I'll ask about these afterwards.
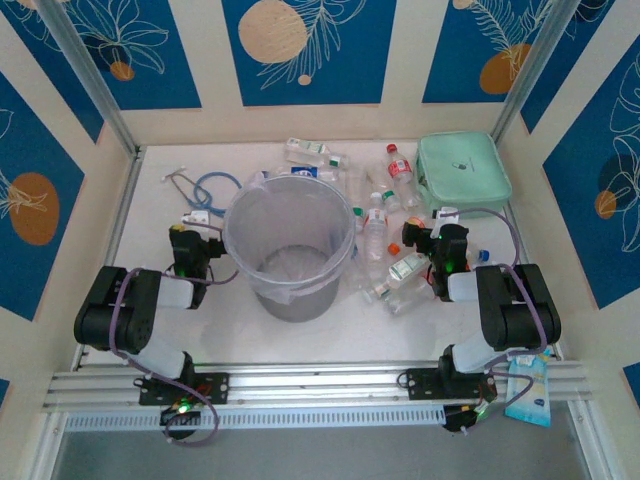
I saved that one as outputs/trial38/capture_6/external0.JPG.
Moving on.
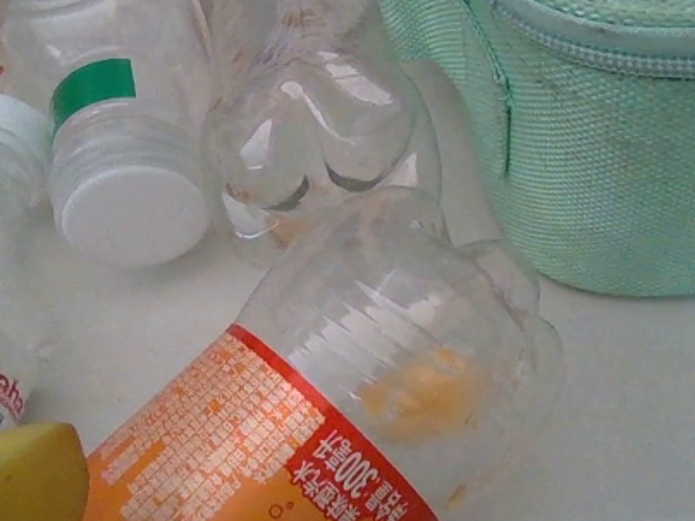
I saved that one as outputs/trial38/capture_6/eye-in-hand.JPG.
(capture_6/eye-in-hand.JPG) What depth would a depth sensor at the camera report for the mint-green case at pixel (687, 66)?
The mint-green case at pixel (687, 66) is at a depth of 4.8 in.
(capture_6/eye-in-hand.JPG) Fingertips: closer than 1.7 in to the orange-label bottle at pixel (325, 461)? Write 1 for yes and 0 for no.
1
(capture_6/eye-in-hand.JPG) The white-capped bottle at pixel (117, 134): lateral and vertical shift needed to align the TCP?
The planar move that aligns the end effector with the white-capped bottle at pixel (117, 134) is 3.2 in left and 0.5 in up.
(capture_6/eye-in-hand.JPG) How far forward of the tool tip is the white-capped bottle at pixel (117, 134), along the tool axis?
Along the gripper's pointing direction, the white-capped bottle at pixel (117, 134) lies ahead of the fingertips by 4.0 in.
